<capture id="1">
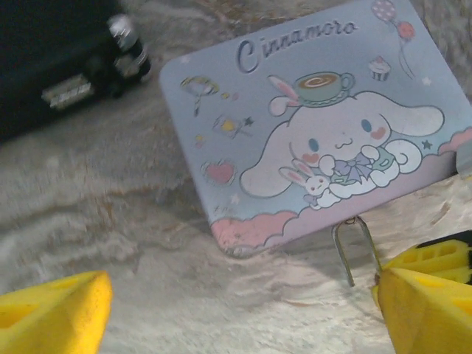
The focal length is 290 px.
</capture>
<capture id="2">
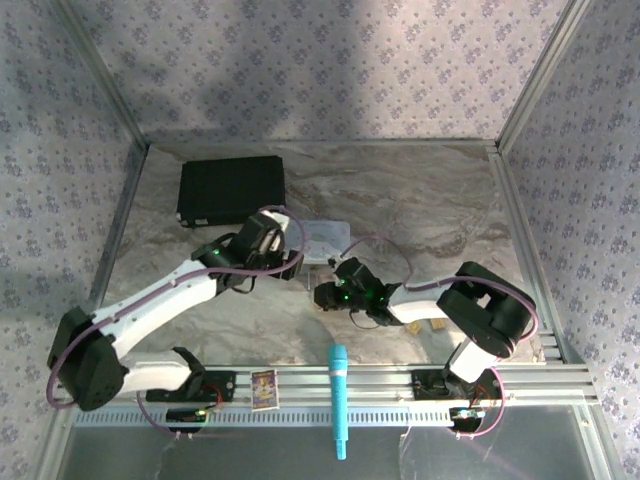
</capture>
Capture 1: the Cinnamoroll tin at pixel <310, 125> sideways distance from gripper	Right: 4.2cm.
